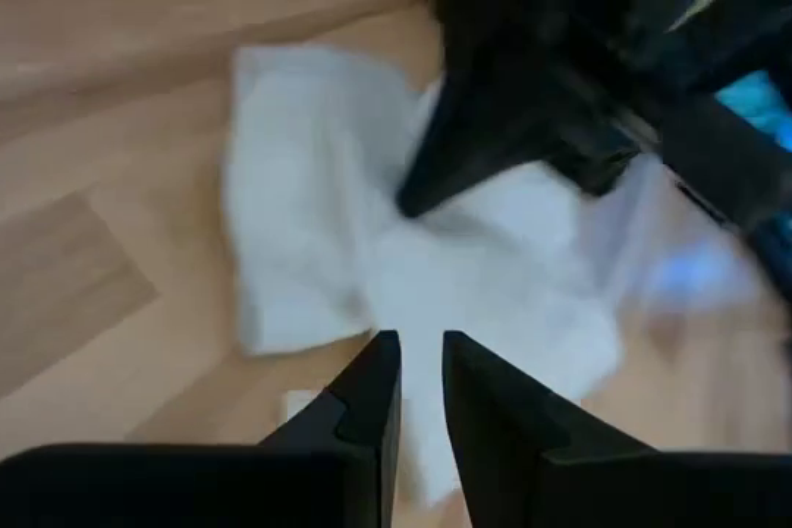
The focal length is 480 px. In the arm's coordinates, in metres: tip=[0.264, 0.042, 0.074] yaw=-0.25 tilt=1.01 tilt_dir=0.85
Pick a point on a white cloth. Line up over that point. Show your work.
White cloth: pixel (473, 270)
Where the gripper would land: (261, 412)
Gap right in the image ≈ 0.096 m
Gap up in the image ≈ 0.079 m
Image right, in the arm's axes = (cos(yaw), sin(yaw)) = (cos(-0.25), sin(-0.25)) = (0.969, -0.247)
Image up, in the arm's axes = (-sin(yaw), cos(yaw)) = (0.247, 0.969)
Move = gap right · image right + gap up · image up = 0.096 · (0.969, -0.247) + 0.079 · (0.247, 0.969) = (0.113, 0.053) m
New position = tip + move = (0.264, 0.042) + (0.113, 0.053) = (0.377, 0.095) m
Distance to move = √(0.113² + 0.053²) = 0.125 m
Lined up to begin with (within 0.02 m)? 0.125 ≥ 0.02, so no
